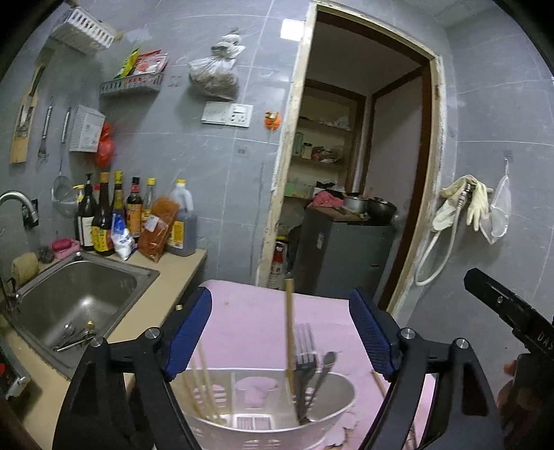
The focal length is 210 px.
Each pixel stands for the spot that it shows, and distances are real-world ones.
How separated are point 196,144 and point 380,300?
1.182 m

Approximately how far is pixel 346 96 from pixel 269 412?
2321 millimetres

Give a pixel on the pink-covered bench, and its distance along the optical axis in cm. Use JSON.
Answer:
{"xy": [256, 322], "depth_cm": 42.6}

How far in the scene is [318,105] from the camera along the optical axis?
1842 mm

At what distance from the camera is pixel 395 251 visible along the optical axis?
48.36 inches

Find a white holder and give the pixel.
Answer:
(273, 425)

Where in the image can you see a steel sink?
(80, 297)

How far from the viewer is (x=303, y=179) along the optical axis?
2.051m

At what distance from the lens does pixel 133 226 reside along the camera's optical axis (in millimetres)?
644

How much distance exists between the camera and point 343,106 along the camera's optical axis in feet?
6.080

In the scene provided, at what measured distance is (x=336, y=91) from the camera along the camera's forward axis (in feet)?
5.612

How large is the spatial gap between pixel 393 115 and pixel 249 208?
145.5cm

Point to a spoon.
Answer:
(325, 363)

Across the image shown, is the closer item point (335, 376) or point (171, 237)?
point (335, 376)

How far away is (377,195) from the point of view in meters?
1.552

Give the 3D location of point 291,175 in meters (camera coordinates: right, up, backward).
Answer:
(0.128, 0.572, -2.037)

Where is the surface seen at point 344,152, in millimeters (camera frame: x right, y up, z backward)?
(677, 830, -1985)

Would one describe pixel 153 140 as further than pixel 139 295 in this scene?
Yes

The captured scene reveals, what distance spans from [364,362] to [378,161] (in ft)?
5.429

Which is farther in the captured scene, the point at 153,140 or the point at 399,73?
the point at 399,73

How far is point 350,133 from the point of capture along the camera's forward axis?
73.39 inches

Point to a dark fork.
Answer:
(305, 350)
